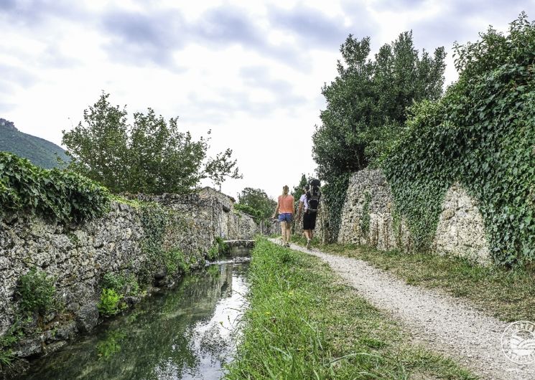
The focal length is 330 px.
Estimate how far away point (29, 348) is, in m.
4.395
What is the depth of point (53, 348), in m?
4.779
